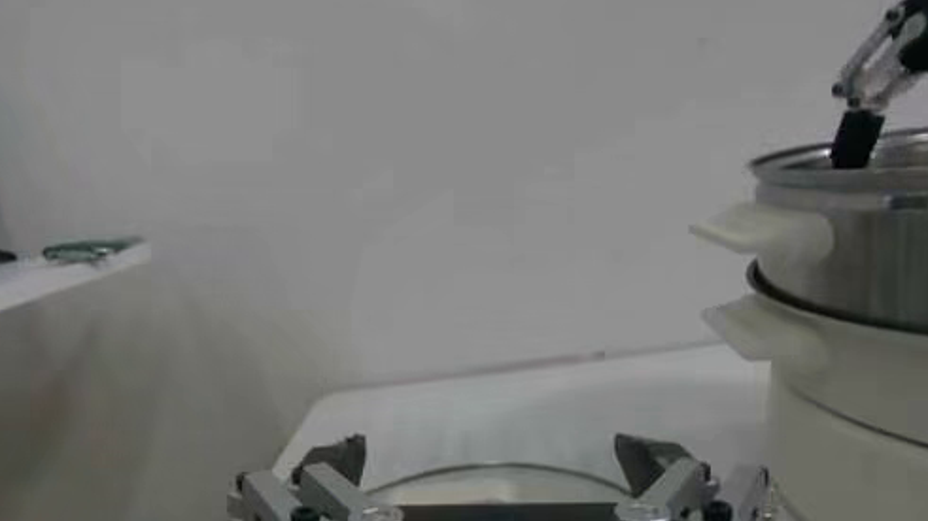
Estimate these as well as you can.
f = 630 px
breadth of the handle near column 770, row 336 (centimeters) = 2.9
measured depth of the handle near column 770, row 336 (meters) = 0.333
